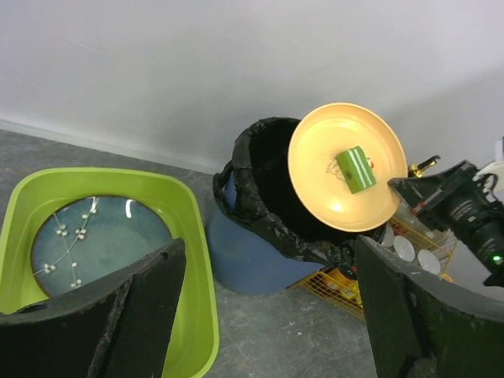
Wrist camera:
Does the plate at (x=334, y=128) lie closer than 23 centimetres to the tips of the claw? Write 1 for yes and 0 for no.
0

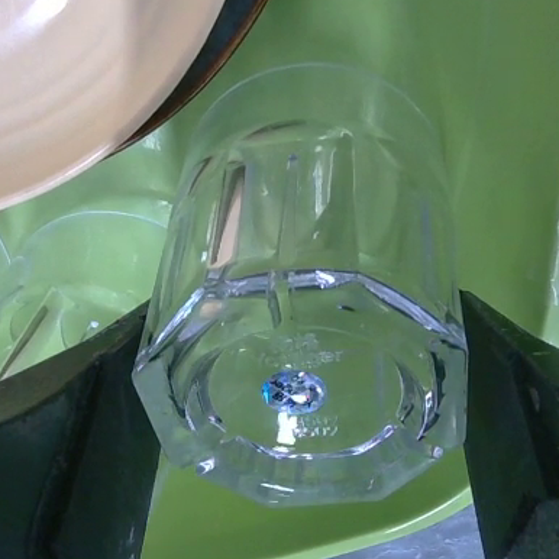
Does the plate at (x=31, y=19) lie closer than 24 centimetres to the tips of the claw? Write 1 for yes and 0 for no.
1

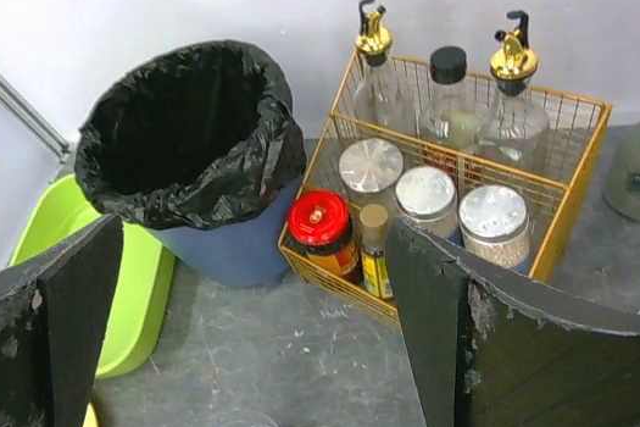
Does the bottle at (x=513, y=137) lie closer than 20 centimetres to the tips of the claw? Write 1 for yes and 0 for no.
0

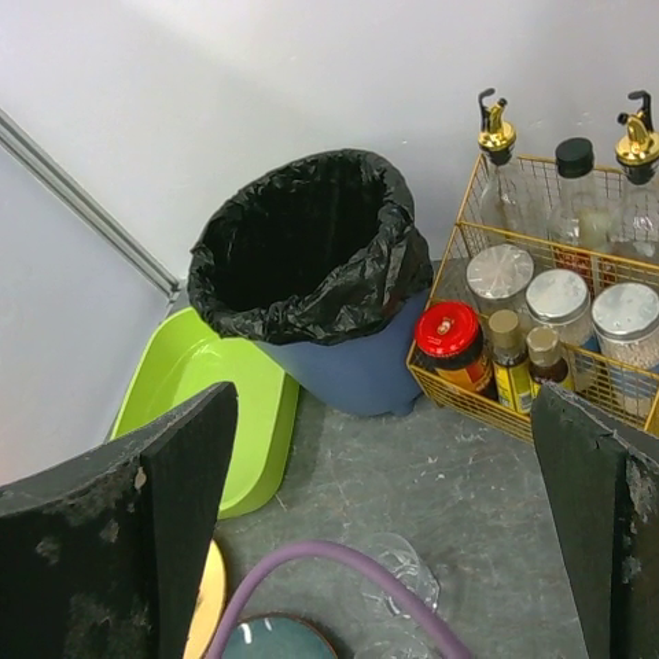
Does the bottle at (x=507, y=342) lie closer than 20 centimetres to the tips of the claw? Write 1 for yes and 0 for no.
0

